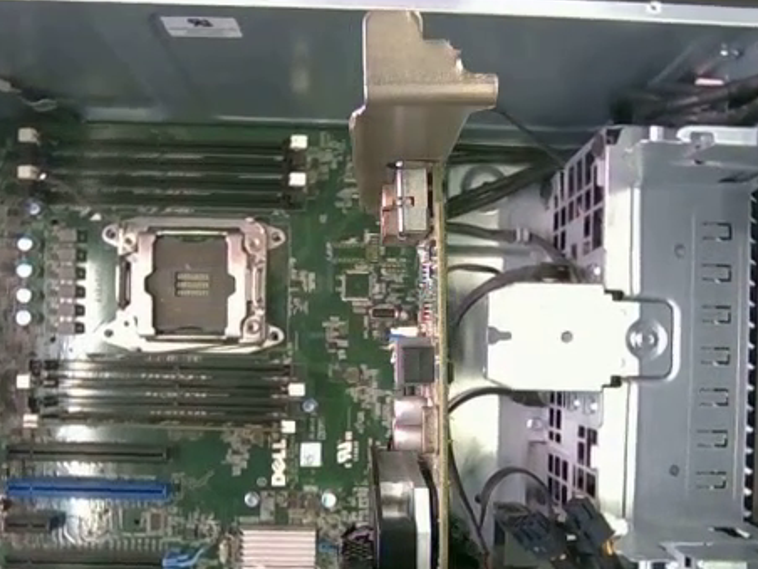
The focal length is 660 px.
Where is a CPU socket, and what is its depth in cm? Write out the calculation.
Pixel: (190, 271)
Edges: (118, 284), (265, 284)
Apparent size = 265 - 118 = 147 px
True size ~ 8.3 cm
Distance from the camera = focal length * true size / apparent size = 660 * 8.3 / 147 = 37.3 cm
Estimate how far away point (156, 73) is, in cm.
31.1
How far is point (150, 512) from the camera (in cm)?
37.4
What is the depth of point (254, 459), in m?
0.38
